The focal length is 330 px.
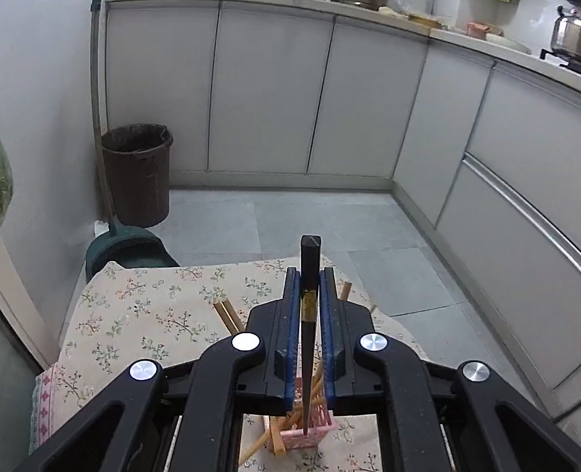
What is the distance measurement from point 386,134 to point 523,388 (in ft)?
3.60

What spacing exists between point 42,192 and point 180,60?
0.64 meters

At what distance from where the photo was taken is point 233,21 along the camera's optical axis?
909 mm

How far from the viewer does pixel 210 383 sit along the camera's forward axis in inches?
2.67

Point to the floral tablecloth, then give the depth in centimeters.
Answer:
(142, 319), 49.0 centimeters

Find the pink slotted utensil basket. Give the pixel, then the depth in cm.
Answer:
[320,435], 33.7 cm

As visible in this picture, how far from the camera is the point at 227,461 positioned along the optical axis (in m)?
0.05

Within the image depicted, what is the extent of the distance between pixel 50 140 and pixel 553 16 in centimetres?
190.3

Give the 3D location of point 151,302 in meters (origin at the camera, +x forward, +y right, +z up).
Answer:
(0.518, -0.236, -0.117)

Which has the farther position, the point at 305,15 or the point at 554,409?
the point at 305,15

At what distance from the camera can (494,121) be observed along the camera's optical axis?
798 millimetres

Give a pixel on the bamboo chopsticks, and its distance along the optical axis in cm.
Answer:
(227, 314), 32.2 cm

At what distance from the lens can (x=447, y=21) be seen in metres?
1.24

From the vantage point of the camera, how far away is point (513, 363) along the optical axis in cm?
77.3

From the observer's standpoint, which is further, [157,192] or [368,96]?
[368,96]

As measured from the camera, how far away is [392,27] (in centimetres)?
99.6

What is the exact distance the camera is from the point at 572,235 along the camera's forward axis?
573mm

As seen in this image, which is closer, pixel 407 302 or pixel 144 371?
pixel 144 371

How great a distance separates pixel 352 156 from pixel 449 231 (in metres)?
0.52

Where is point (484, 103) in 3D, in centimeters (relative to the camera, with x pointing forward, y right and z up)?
(82.9, 60.0, 39.8)
